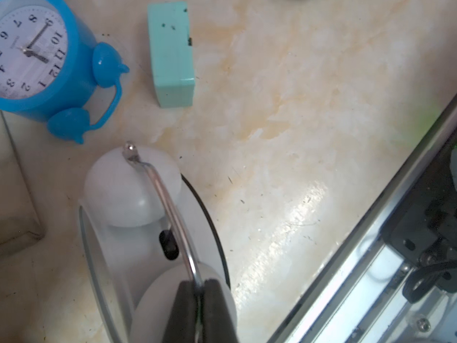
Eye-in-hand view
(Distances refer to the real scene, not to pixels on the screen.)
the spot at pixel (91, 113) ↔ the spot at pixel (5, 150) distance: 8.8 centimetres
the spot at pixel (356, 135) depth value: 24.1 centimetres
d(the spot at pixel (41, 224), the spot at pixel (243, 7)): 27.4 centimetres
the spot at pixel (370, 266) camera distance: 24.1 centimetres
depth to the spot at pixel (41, 224): 21.4 centimetres
the spot at pixel (416, 132) to the spot at pixel (370, 266) dist: 12.1 centimetres
the spot at pixel (5, 150) camera range: 20.8 centimetres
